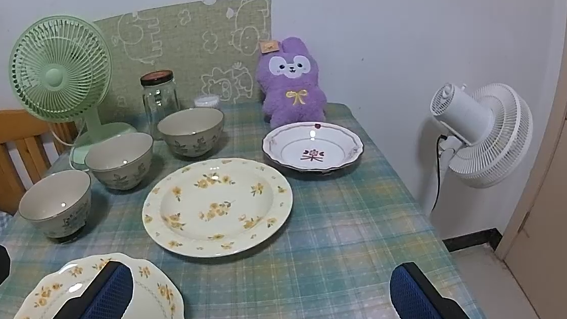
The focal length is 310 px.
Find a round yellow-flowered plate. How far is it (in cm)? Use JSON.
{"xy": [210, 209], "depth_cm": 44.5}
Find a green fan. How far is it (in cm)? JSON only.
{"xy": [59, 58], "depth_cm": 43.9}
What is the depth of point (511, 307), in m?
0.889
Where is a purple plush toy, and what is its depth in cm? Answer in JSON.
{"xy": [289, 72], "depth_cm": 62.9}
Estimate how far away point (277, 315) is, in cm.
30.2
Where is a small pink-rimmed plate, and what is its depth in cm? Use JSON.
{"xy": [306, 145], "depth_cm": 58.4}
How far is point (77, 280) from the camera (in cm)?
31.7
